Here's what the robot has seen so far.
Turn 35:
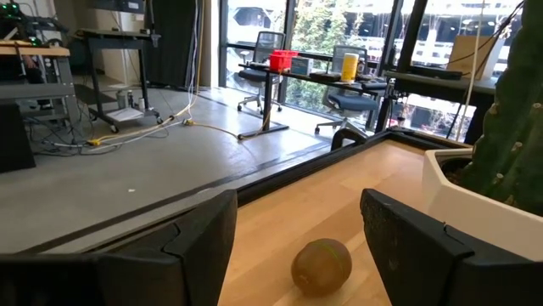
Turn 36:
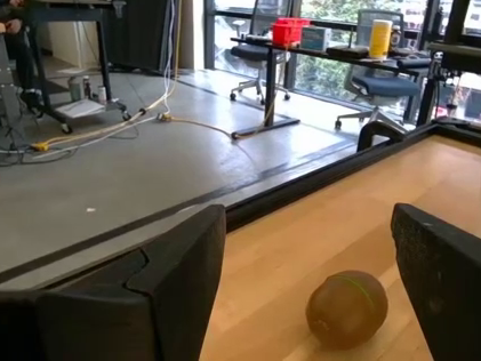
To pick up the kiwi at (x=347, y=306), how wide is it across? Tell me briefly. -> 6.3 cm, roughly.
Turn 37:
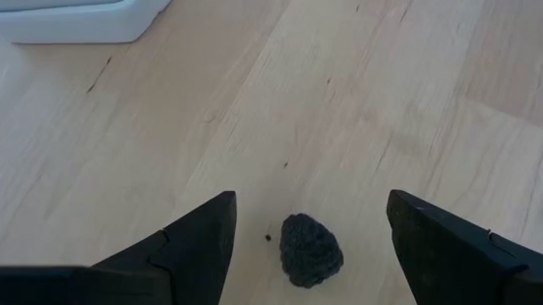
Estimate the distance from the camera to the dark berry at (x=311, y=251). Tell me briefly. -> 12.3 cm.
